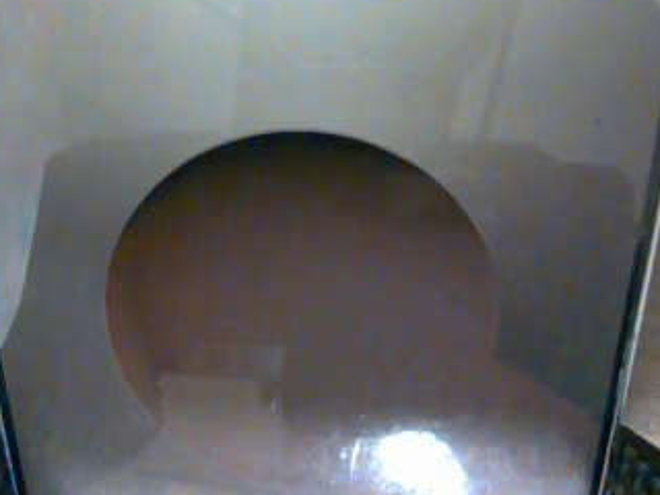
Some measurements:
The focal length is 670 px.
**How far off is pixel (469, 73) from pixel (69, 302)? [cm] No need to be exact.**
~5cm

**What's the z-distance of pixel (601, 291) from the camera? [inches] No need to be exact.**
It's about 3in away.

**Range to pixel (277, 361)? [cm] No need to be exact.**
Roughly 8cm.

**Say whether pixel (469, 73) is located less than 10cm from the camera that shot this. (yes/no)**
Yes.

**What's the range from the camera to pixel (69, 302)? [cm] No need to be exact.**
Close to 7cm.

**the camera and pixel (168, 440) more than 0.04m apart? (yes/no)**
Yes.

